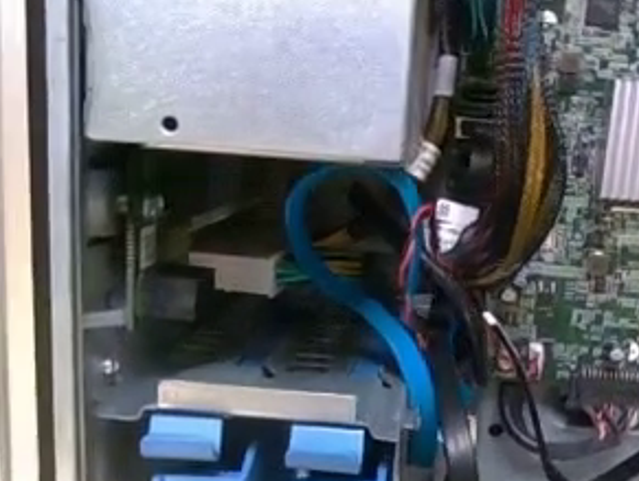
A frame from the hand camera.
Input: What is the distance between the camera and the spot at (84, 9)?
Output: 174 millimeters.
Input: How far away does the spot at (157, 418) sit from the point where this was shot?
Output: Around 194 millimeters.
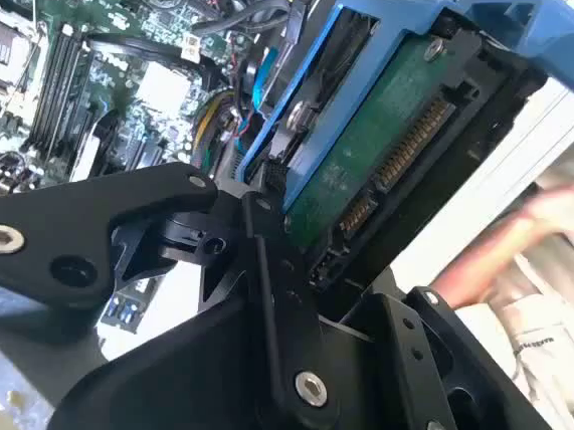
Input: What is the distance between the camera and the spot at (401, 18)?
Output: 115 millimeters.
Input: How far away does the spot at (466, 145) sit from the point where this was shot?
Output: Around 90 millimeters.
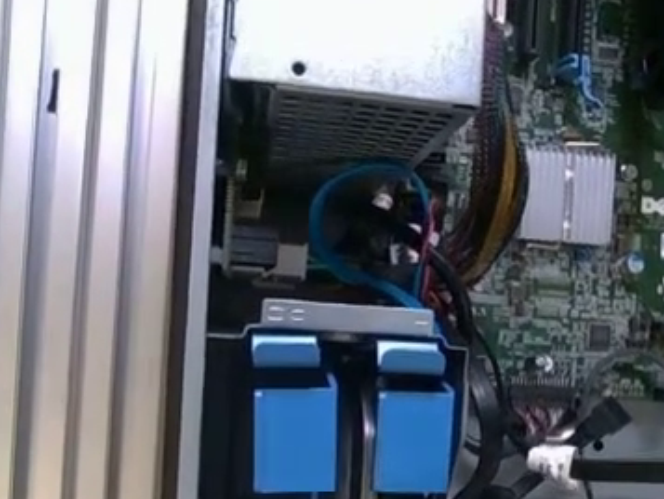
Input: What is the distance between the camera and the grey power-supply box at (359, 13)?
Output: 183 millimeters.
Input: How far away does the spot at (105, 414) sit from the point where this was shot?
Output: Around 325 millimeters.
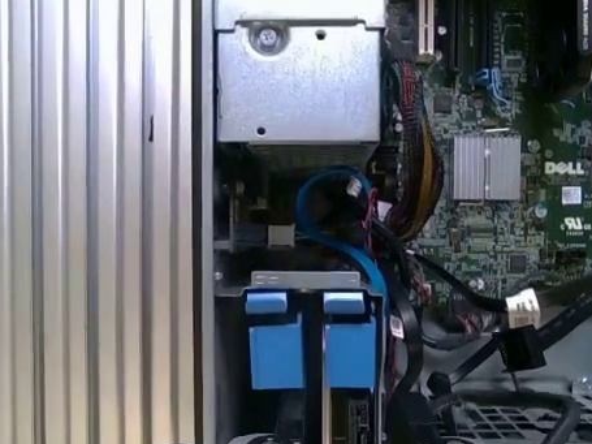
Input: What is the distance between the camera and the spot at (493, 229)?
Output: 338 millimeters.
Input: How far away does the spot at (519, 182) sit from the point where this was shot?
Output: Around 331 millimeters.
